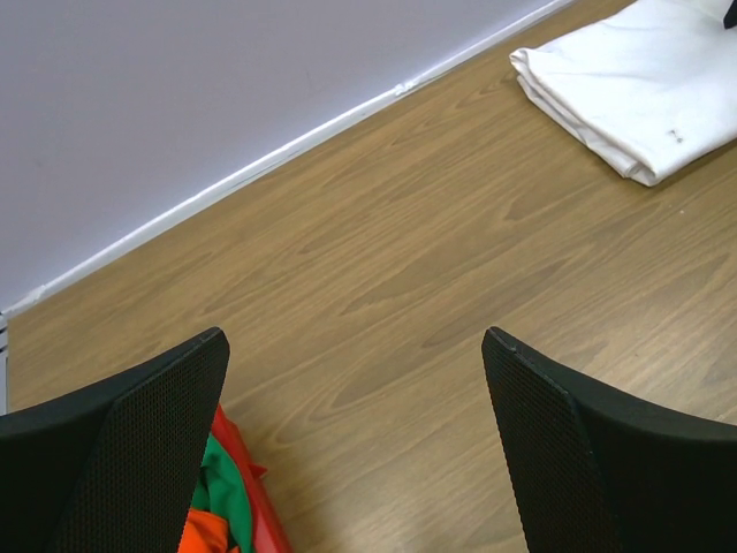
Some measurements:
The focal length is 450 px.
Compared with the point at <116, 240>, is the point at <397, 504> closer to the camera? (Y/N) Y
What's the distance to the point at <197, 519> from the camera position (m)? Number only. 0.285
What's the distance to the point at <107, 168> from the camera position (m)? Number only. 0.507
Now find how far the point at <397, 504> is from the point at <107, 168>. (Unit: m) Number only. 0.467
Okay, the point at <165, 515> versus the point at <119, 323>: which one's closer to the camera? point at <165, 515>
Can you tell if the point at <21, 257> is more than 0.4 metres away from the camera? (Y/N) Y
Determine the distance from the point at <119, 323> to the point at <116, 240>. (Unit: m) Number only. 0.132
